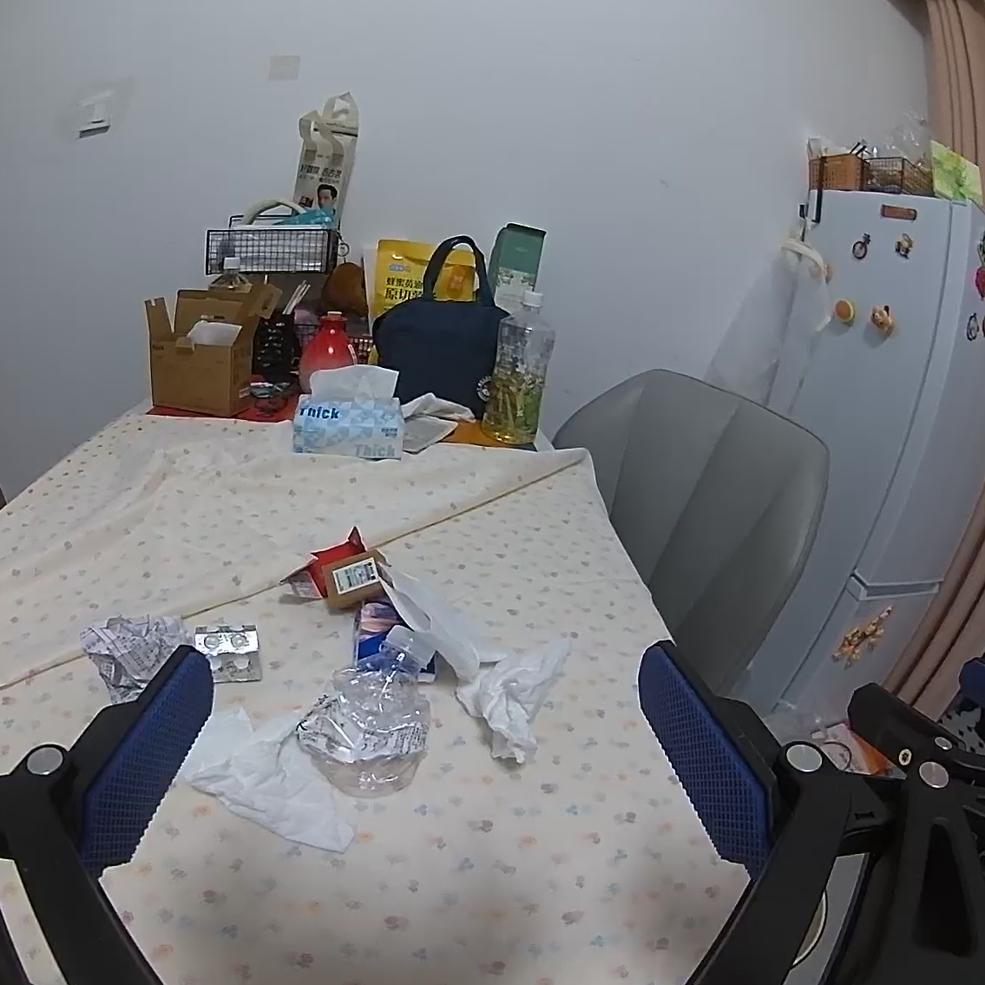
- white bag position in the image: <433, 620>
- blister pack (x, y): <229, 651>
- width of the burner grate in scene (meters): Not visible
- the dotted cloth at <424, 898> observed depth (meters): 0.214
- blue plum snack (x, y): Not in the image
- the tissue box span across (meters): 0.132
